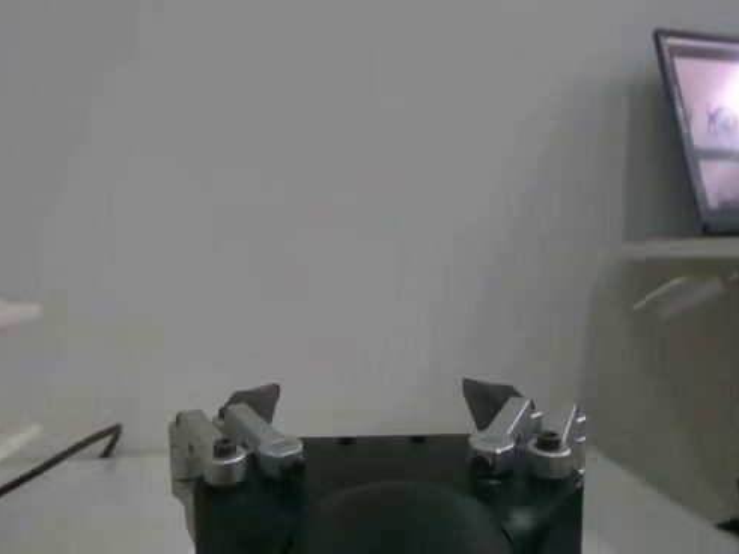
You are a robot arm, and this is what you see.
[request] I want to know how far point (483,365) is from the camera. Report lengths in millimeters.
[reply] It's about 618mm away.
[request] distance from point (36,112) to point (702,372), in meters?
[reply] Estimated: 0.870m.
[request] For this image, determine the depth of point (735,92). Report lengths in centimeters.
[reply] Its depth is about 62.1cm.
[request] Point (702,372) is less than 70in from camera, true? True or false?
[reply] True
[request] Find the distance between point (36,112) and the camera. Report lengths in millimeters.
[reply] Roughly 493mm.
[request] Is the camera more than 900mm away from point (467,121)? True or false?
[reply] False
